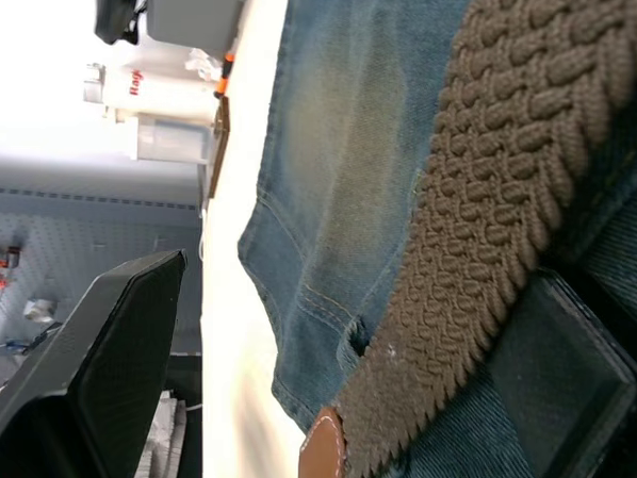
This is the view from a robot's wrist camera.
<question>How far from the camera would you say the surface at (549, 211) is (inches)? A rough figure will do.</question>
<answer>The surface at (549, 211) sits about 3 in away.</answer>
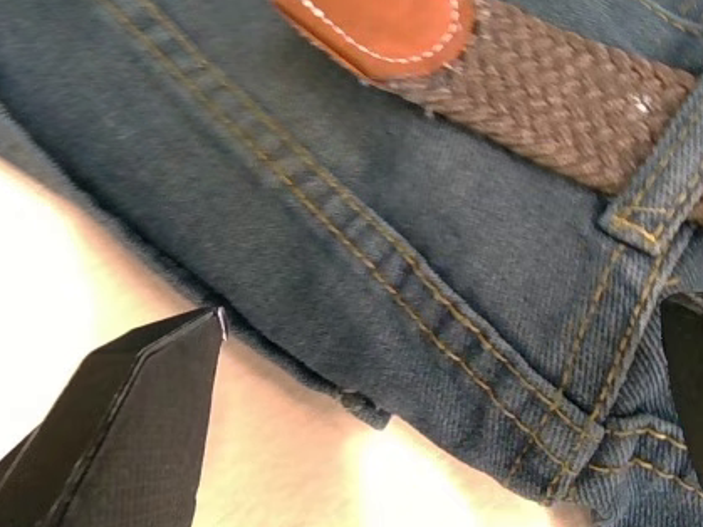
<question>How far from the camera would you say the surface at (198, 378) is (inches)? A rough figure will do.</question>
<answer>The surface at (198, 378) sits about 4 in away.</answer>
